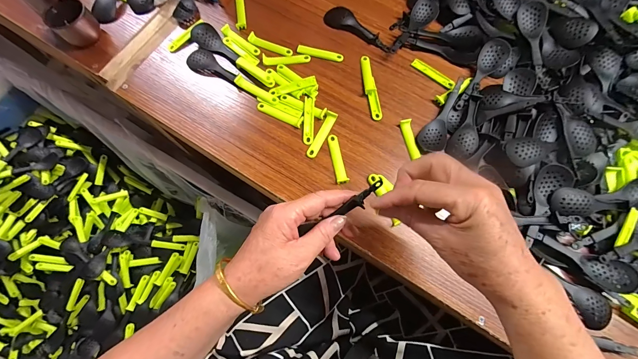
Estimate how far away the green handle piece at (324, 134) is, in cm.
44.1
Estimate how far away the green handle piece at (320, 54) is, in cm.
48.8
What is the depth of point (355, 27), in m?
0.489
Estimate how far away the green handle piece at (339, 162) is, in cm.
42.9
